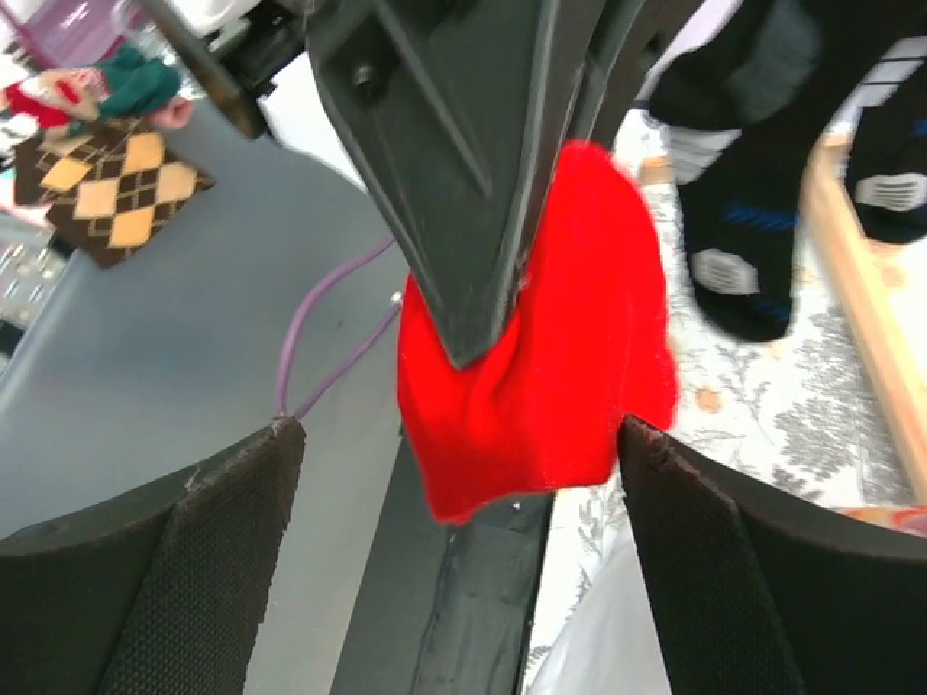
> The red sock is on the left or the right of the end effector?
right
